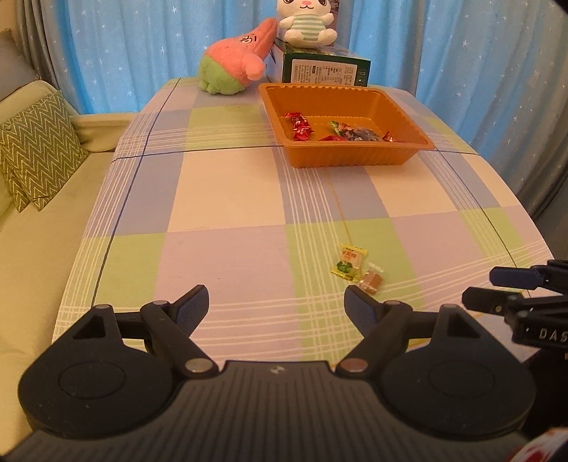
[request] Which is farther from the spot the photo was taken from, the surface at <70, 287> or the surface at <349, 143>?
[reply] surface at <349, 143>
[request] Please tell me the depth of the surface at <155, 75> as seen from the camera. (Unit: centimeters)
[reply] 87.1
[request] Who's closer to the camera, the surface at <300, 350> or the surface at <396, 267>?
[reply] surface at <300, 350>
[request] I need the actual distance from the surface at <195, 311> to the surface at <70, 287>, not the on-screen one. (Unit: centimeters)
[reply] 23.8
